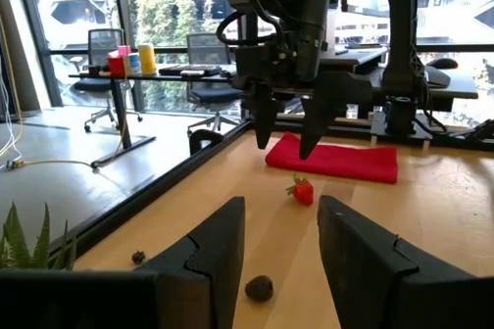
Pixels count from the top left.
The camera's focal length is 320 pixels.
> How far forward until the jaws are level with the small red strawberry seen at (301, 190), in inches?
Still 13.4 in.
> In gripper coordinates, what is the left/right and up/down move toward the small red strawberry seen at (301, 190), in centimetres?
Move 5.9 cm right and 16.0 cm down.
